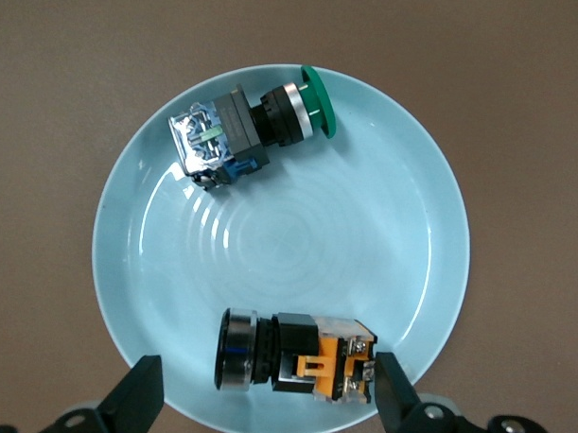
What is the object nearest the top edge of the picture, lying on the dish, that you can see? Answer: It is a push-button electrical switch with a green cap.
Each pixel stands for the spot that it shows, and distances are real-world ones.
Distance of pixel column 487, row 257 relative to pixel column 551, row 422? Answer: Roughly 3.3 inches
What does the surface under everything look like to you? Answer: It is a plain, flat brown surface.
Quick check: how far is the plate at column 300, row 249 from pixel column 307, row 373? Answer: Roughly 2.6 inches
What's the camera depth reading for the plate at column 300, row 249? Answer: Roughly 7.6 inches
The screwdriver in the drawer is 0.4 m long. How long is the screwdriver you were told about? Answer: The screwdriver is 0.4 m long.
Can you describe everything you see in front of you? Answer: A round, pale blue plate sits on a plain brown surface, with two push-button style electrical switches on it. The one near the top has a green cap and a grey and clear body, while the one near the bottom has a black front and a body with orange parts. The dark fingers of a gripper reach in from the bottom corners.
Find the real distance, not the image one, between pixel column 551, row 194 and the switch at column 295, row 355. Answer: Roughly 6.4 inches
